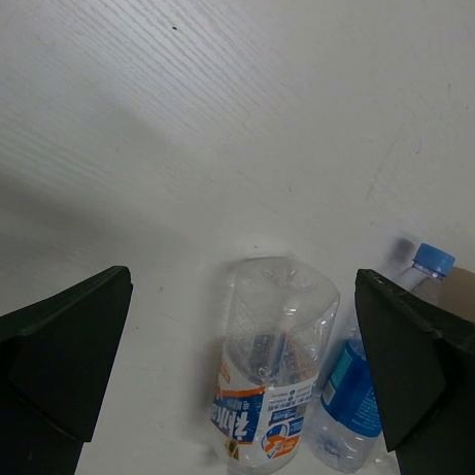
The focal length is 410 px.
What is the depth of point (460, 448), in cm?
7.5
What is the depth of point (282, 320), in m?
0.263
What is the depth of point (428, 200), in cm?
38.2
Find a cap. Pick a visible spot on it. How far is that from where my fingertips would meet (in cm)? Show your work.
Where the fingertips would meet: at (240, 277), depth ≈ 14.9 cm
Cap: at (431, 258), depth ≈ 35.6 cm
Ahead = object depth - fingertip depth = 35.6 - 14.9 = 20.7 cm
Right of the fingertips ≈ 16.1 cm
Down from the fingertips ≈ 0.7 cm
Total distance = √(ahead² + right² + down²) = √(20.7² + 16.1² + 0.7²) = 26.2 cm
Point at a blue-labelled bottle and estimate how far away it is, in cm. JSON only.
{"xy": [343, 429], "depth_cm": 36.3}
